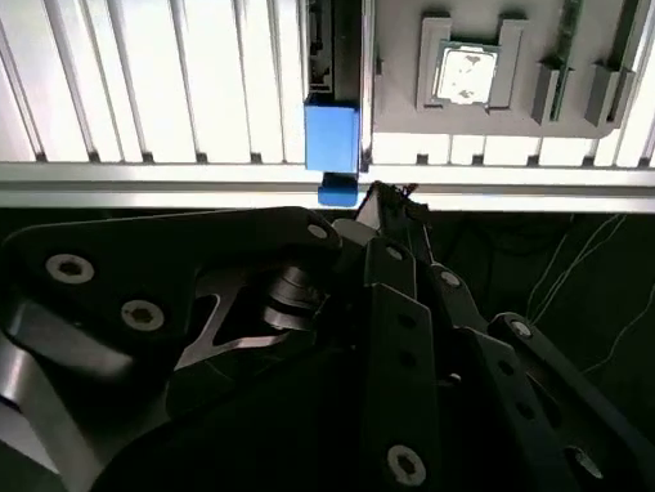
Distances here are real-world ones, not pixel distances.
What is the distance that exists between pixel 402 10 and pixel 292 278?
252mm

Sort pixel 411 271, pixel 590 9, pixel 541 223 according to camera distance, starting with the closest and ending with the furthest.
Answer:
pixel 411 271 < pixel 590 9 < pixel 541 223

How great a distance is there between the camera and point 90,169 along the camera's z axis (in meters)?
0.384

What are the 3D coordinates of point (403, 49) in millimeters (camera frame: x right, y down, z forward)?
(48, -122, 318)

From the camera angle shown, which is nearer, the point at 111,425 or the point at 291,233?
the point at 111,425

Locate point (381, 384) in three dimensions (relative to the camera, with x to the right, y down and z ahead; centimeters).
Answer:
(0.8, 2.1, 7.5)

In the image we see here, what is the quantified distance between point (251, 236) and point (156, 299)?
0.030m

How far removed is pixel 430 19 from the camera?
0.985ft

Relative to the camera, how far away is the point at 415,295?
0.111 m

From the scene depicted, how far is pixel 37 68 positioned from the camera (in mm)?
351

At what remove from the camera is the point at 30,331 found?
70 millimetres

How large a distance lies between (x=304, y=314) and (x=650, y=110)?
13.06 inches

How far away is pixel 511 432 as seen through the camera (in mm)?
77

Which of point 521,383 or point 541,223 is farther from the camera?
point 541,223

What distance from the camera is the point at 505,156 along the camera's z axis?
0.357 meters

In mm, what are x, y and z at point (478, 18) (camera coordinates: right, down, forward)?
(91, -138, 306)

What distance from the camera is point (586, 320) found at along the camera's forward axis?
1435mm

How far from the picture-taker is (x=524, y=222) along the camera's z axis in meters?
1.286

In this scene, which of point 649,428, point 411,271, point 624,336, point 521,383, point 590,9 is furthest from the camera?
point 649,428

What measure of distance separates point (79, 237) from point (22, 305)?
1.5 cm

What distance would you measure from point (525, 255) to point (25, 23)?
1246mm

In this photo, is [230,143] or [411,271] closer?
[411,271]
